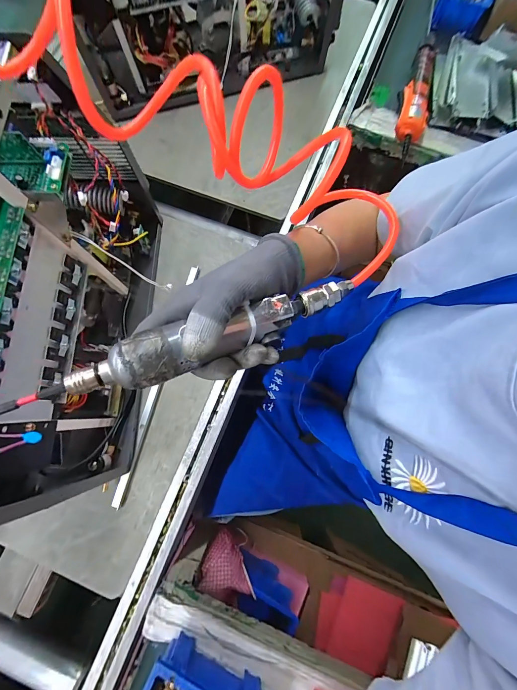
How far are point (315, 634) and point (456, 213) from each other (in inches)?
33.69

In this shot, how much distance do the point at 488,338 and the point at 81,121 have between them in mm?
466

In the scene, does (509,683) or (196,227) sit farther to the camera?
(196,227)

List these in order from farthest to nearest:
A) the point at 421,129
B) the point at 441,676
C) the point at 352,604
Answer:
the point at 352,604
the point at 421,129
the point at 441,676

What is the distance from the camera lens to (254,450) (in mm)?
579

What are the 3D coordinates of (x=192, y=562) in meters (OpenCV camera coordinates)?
(-0.110, 0.364, 0.496)

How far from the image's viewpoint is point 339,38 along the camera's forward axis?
0.591 meters

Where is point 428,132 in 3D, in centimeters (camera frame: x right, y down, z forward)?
(31.4, -39.2, 55.2)

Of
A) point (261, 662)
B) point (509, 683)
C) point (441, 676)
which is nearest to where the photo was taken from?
point (509, 683)

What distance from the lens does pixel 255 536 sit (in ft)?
2.455

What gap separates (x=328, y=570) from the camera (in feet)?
2.361

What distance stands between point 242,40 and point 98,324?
2.046 ft

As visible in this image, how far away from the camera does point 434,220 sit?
0.244 metres

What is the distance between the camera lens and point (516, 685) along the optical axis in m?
0.137

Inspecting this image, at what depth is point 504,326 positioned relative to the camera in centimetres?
16.8

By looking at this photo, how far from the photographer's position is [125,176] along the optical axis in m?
0.463

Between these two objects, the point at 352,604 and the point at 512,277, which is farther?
the point at 352,604

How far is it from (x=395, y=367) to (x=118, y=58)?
75.2 cm

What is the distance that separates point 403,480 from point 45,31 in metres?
0.413

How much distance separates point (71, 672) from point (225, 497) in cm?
31.6

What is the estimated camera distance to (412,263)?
0.247m

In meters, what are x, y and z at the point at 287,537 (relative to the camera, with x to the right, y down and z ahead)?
(0.073, 0.488, 0.752)

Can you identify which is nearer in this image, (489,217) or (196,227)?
(489,217)
